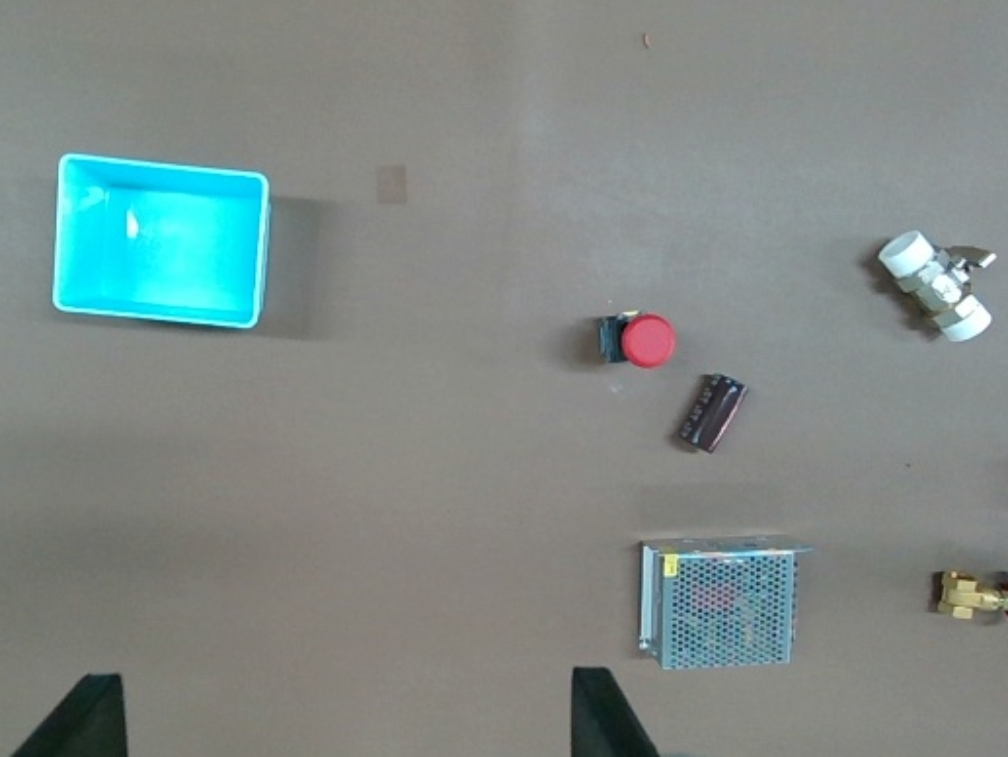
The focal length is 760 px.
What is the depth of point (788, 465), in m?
0.638
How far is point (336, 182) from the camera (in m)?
0.594
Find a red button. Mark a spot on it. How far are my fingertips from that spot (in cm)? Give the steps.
Where the fingertips would meet: at (352, 688), depth: about 16.4 cm
Red button: at (648, 340), depth: about 54.3 cm
Forward = object depth - fingertip depth = 54.3 - 16.4 = 37.9 cm
Right of the fingertips: about 18.9 cm
Down from the fingertips: about -10.7 cm
Distance = sqrt(forward^2 + right^2 + down^2) = sqrt(37.9^2 + 18.9^2 + (-10.7)^2) = 43.7 cm
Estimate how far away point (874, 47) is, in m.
0.599
